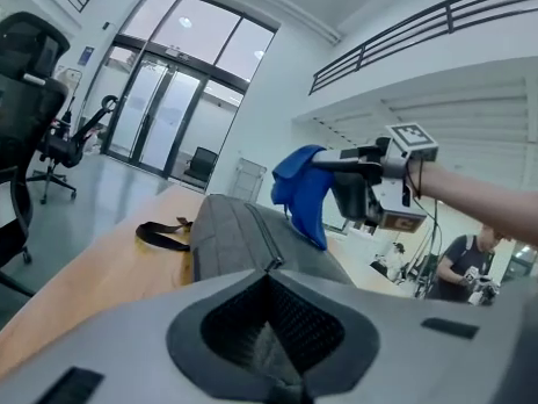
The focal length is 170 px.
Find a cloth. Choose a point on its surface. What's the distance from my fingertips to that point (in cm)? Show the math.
Where the fingertips would meet: at (276, 263), depth ≈ 11.0 cm
Cloth: at (302, 186), depth ≈ 29.6 cm
Ahead = object depth - fingertip depth = 29.6 - 11.0 = 18.6 cm
Right of the fingertips ≈ 5.6 cm
Down from the fingertips ≈ -4.8 cm
Distance = √(ahead² + right² + down²) = √(18.6² + 5.6² + (-4.8)²) = 20.0 cm
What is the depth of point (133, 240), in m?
0.303
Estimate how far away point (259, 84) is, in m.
3.592
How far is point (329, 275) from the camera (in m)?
0.248
